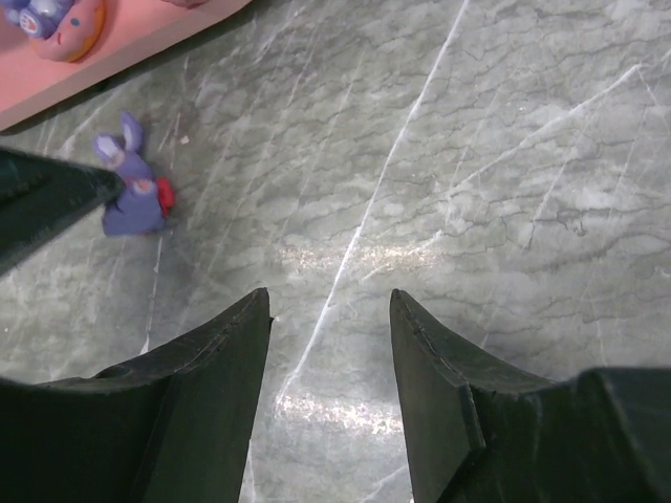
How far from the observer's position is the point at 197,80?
27.2cm

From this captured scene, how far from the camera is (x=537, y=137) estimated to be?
0.596 feet

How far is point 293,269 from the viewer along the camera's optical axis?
22.1 cm

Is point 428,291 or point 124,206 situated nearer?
point 428,291

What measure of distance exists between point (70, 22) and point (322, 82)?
0.167m

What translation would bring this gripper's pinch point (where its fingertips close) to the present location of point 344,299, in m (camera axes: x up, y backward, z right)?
(-0.006, -0.057, 0.006)

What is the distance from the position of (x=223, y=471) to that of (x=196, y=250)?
6.84 inches

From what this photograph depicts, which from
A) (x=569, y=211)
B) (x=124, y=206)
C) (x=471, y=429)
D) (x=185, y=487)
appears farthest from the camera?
(x=124, y=206)

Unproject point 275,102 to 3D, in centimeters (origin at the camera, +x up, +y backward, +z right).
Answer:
(8.7, -24.3, -4.0)

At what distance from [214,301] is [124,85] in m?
0.186

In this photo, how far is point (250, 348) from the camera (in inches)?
4.65

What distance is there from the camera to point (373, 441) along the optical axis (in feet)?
0.622

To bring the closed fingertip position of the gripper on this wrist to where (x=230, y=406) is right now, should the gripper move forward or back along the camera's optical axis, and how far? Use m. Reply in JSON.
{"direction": "back", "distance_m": 0.050}

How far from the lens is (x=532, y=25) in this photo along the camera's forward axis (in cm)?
19.0

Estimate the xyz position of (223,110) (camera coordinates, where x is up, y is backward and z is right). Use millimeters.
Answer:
(87, -258, -75)

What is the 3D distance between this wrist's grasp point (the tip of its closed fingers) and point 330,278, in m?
0.062

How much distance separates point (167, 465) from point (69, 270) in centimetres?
28.3

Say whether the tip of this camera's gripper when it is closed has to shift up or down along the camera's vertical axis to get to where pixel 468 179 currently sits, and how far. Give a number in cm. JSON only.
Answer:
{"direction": "up", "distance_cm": 5.1}

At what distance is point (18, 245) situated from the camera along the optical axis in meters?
0.179

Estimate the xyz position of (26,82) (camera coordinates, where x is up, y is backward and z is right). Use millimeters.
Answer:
(124, -302, -235)

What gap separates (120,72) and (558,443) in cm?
36.0

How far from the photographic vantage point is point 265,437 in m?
0.212

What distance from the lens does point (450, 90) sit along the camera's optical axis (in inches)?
7.92

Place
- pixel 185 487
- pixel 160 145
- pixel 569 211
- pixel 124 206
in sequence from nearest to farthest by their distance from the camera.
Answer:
pixel 185 487 → pixel 569 211 → pixel 124 206 → pixel 160 145

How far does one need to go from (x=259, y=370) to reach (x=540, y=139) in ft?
0.498

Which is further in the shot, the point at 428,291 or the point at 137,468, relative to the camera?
the point at 428,291

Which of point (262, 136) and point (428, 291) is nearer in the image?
point (428, 291)
